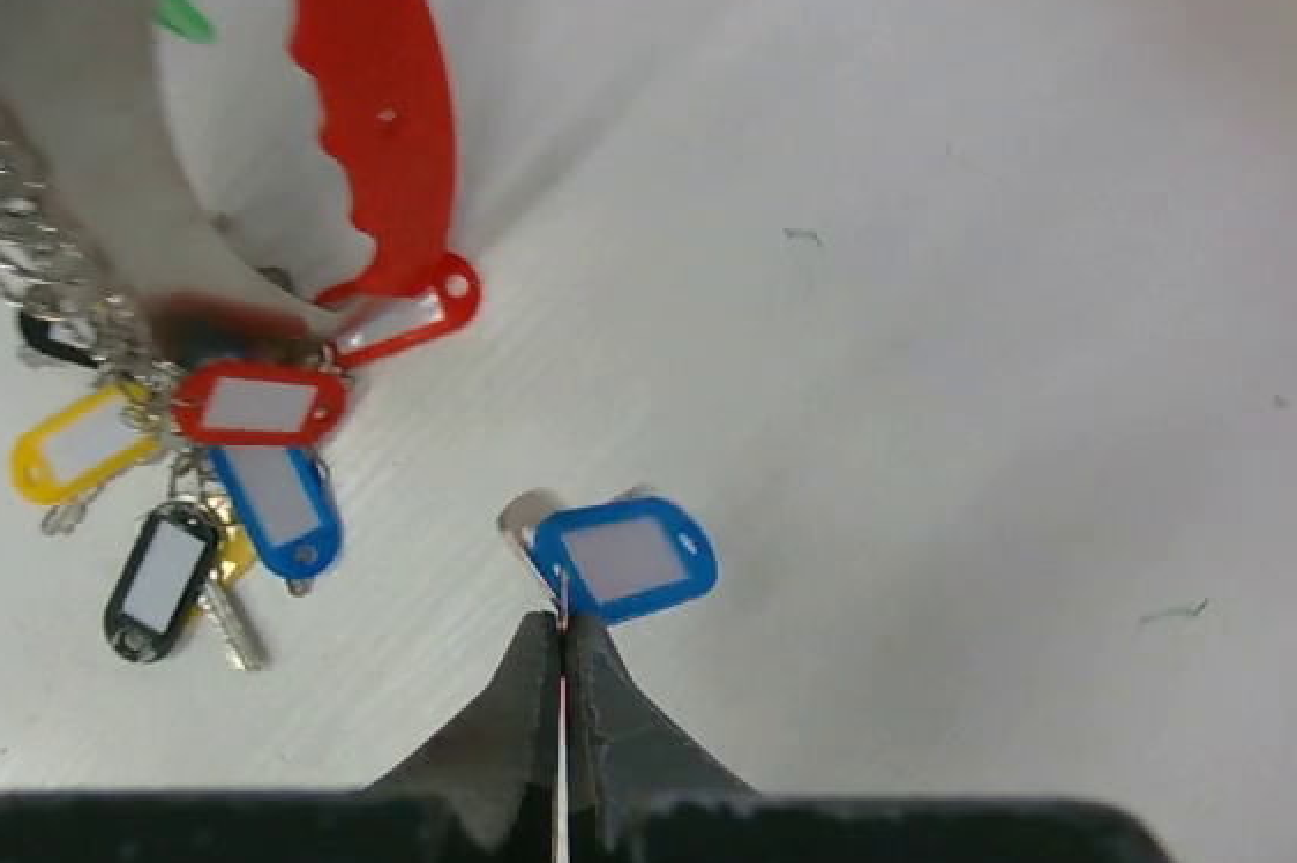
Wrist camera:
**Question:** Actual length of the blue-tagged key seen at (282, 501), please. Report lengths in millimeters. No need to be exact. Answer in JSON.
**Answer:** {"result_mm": 36}

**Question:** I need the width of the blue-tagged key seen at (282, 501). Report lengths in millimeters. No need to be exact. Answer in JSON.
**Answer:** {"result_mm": 22}

